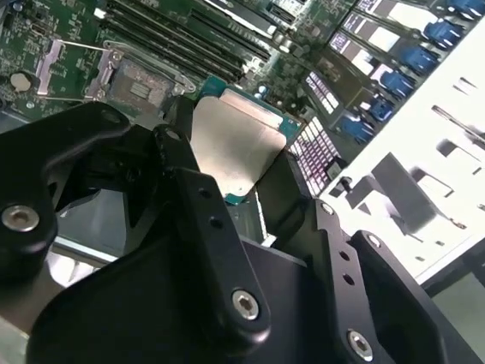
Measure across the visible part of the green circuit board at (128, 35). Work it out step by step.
Actual size ≈ 32.6 cm
Edges: (2, 35), (331, 35)
Size in pixels = 331 − 2 = 329 px
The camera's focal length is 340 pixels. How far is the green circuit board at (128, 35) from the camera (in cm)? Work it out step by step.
Depth = focal length × actual size ÷ size in pixels = 340 × 32.6 ÷ 329 = 33.7 cm
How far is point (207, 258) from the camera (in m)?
0.066
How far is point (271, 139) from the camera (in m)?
0.145
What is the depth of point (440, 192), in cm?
44.1
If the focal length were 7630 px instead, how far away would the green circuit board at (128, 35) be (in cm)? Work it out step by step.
Depth = focal length × actual size ÷ size in pixels = 7630 × 32.6 ÷ 329 = 756.0 cm
